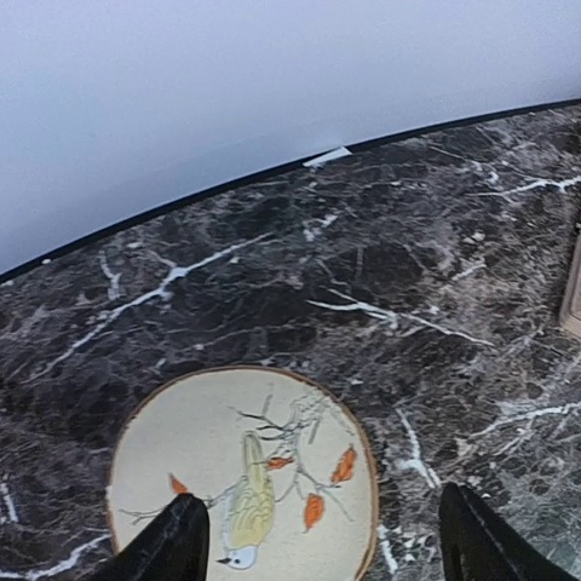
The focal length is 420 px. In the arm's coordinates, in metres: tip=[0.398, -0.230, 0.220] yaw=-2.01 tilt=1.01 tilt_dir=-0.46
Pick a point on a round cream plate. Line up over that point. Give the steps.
Round cream plate: pixel (257, 441)
Where the gripper would land: (313, 529)
Offset right in the image ≈ -0.042 m
Offset up in the image ≈ 0.065 m
Image right, in the arm's axes = (cos(yaw), sin(yaw)) = (cos(-2.01), sin(-2.01)) = (-0.425, -0.905)
Image up, in the arm's axes = (-sin(yaw), cos(yaw)) = (0.905, -0.425)
Move = offset right × image right + offset up × image up = -0.042 × (-0.425, -0.905) + 0.065 × (0.905, -0.425) = (0.077, 0.010) m
Target = tip + move = (0.398, -0.230) + (0.077, 0.010) = (0.475, -0.220) m
Distance to move = √(0.077² + 0.010²) = 0.078 m
Lined up before the move (within 0.02 m)? 0.078 ≥ 0.02, so no
